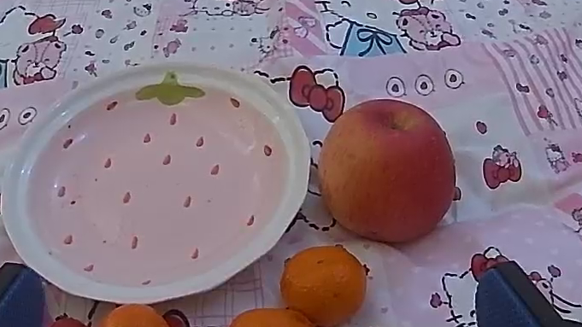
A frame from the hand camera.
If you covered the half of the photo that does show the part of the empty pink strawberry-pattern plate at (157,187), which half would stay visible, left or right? right
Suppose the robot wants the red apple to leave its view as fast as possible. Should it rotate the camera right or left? left
